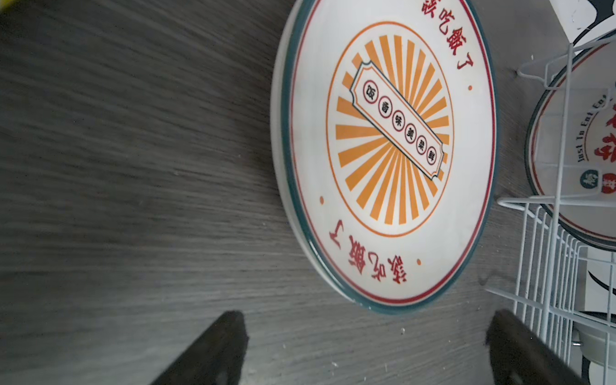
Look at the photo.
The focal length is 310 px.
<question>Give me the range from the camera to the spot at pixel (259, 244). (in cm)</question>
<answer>15.3 cm</answer>
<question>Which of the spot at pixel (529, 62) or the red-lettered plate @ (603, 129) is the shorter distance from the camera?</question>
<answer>the red-lettered plate @ (603, 129)</answer>
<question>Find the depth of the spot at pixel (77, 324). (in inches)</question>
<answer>4.7 in</answer>
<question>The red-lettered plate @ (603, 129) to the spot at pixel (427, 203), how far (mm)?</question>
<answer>219 mm</answer>
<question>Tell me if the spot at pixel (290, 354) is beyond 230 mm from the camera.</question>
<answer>no</answer>
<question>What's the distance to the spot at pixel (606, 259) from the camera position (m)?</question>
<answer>0.568 m</answer>
